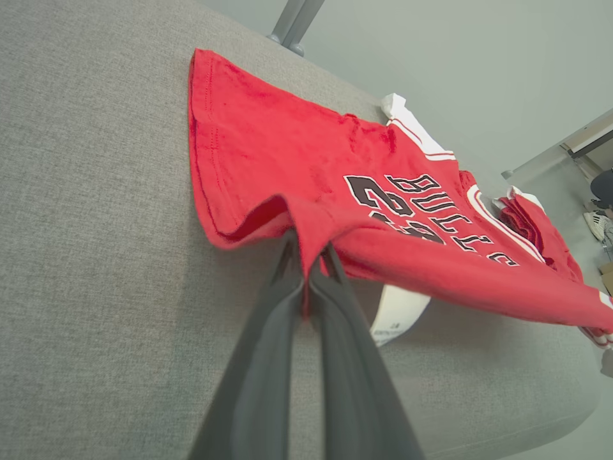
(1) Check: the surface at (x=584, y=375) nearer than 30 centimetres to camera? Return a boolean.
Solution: false
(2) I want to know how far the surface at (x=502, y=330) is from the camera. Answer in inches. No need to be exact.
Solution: about 15 inches
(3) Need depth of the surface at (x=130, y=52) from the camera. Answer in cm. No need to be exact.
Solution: about 25 centimetres
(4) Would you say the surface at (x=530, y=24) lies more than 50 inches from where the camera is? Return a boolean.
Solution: false
